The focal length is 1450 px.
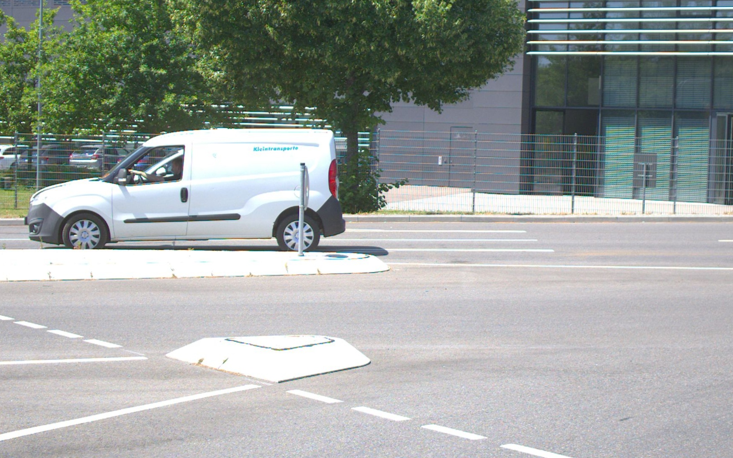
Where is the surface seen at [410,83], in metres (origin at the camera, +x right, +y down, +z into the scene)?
(0.98, -3.22, 32.33)

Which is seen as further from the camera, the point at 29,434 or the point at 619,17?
the point at 619,17

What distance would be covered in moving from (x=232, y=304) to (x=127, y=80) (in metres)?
26.0

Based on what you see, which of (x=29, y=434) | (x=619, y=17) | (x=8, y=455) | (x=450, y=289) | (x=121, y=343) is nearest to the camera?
(x=8, y=455)

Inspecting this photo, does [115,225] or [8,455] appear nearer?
[8,455]

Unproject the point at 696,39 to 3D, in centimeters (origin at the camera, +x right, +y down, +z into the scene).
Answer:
(1192, -682, 5236)

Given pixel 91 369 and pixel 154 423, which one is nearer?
pixel 154 423

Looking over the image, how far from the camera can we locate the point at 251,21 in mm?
30390

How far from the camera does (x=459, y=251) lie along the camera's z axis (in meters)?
22.5

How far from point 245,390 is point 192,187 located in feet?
36.1

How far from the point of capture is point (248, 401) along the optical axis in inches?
389

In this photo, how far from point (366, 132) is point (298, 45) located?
2619 mm

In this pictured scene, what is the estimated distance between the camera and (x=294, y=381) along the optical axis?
412 inches

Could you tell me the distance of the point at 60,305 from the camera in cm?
1516

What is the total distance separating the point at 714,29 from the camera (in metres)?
51.9

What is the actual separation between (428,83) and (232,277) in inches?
572

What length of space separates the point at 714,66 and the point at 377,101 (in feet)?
76.8

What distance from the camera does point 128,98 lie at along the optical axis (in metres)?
39.1

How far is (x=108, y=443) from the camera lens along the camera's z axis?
8418mm

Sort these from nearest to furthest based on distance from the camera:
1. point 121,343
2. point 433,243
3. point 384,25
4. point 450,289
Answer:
point 121,343
point 450,289
point 433,243
point 384,25

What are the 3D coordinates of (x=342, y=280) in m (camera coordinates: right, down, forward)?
(-0.30, 0.64, 18.33)

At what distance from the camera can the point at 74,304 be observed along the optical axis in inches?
610

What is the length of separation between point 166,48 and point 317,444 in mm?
32265
